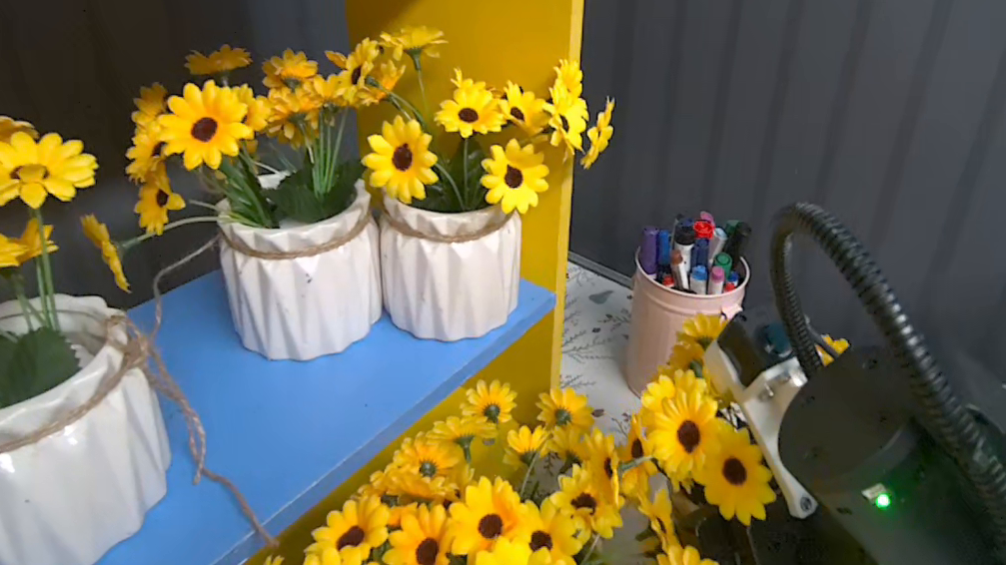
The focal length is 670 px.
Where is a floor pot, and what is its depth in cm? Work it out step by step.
Location: (299, 273)
Opposite edges: (228, 298), (377, 262)
Size in the image = sqrt((377 - 228)^2 + (298 - 262)^2) = 153 px
Physical size: about 8.4 cm
Distance from the camera = focal length * physical size / size in the image = 670 * 8.4 / 153 = 36.8 cm
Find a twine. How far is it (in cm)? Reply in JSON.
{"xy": [505, 215], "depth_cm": 40.5}
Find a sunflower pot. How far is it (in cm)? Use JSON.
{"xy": [19, 514], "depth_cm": 25.6}
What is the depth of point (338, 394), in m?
0.375
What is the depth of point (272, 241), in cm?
36.0
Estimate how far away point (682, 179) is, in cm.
73.6
